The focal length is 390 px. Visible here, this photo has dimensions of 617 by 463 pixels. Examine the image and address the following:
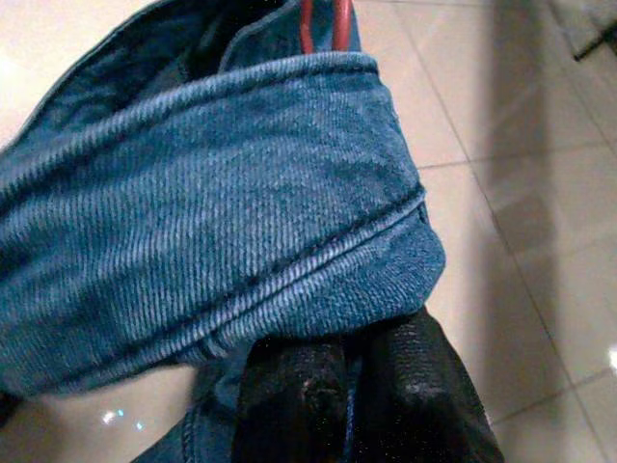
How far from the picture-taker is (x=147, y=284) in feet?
0.202

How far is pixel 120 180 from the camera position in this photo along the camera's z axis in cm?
6.3

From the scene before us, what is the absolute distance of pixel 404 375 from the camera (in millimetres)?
61

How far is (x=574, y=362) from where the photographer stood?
32.95 inches

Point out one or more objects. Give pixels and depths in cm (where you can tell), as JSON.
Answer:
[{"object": "blue denim garment", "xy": [211, 212], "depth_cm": 6.1}, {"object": "thin red wire hanger", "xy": [341, 25]}]

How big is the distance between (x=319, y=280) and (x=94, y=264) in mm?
36

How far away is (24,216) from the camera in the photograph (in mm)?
65

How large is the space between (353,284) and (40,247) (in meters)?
0.053

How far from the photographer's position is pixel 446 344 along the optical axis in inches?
2.83

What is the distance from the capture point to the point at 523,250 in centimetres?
89.8

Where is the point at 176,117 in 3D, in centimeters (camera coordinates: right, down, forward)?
(-2.1, -1.8, 6.3)

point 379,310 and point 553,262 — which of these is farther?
point 553,262

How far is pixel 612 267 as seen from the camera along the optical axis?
3.098 ft

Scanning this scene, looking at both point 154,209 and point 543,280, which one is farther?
point 543,280

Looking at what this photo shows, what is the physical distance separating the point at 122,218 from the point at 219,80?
0.027 m

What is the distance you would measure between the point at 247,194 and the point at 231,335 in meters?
0.022

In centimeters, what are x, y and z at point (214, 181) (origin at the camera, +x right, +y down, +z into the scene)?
(-1.5, -0.7, 6.2)
